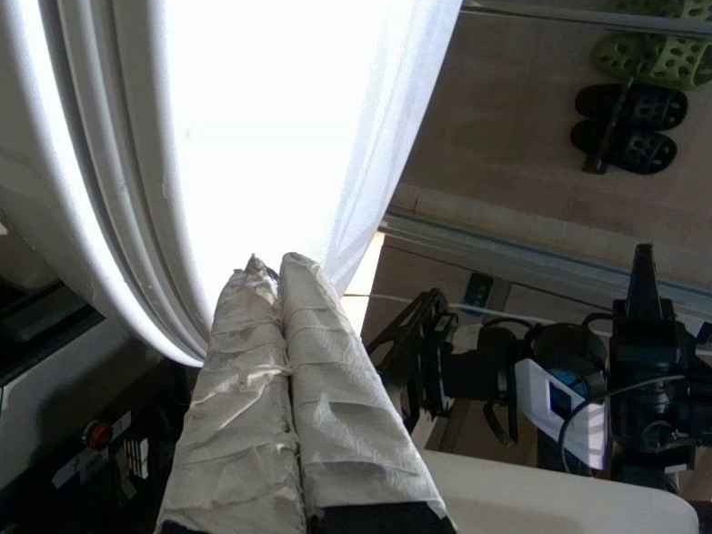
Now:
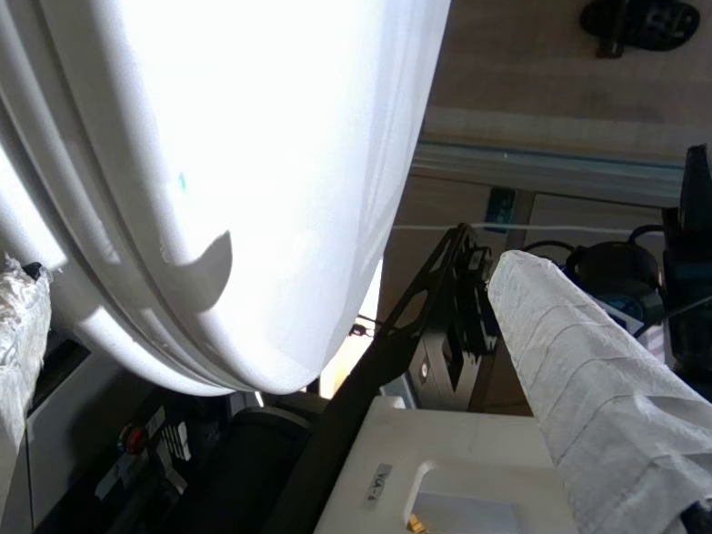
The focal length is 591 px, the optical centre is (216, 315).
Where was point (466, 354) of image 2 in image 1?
[422, 410]
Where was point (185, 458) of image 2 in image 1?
[142, 476]
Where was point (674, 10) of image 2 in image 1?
[654, 140]
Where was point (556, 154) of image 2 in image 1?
[534, 248]
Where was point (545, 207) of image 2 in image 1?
[519, 297]
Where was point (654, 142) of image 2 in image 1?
[623, 251]
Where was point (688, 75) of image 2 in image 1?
[663, 200]
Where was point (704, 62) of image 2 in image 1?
[677, 190]
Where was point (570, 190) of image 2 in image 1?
[544, 284]
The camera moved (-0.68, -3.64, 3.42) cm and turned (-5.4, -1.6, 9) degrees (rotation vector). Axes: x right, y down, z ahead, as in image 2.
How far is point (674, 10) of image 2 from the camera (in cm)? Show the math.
In image 1: (654, 140)
Lens distortion: too large to triangulate
Estimated depth: about 121.4 cm
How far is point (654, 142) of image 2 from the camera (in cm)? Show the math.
In image 1: (623, 251)
Lens distortion: too large to triangulate
Estimated depth: about 94.0 cm
